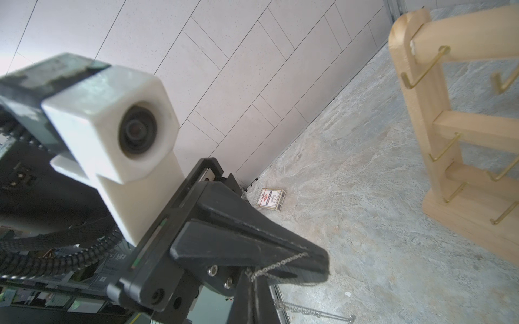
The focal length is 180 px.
Would rotating the camera to the right push the brass hook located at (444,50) further from the centre of view?
A. yes B. no
Answer:
B
If this photo were mirrored left to right, would the brass hook end up on the right half?
A. yes B. no
Answer:
B
Relative to the wooden stand located at (462,185), is steering to the left a move toward or away from it?
A. toward B. away from
Answer:
B
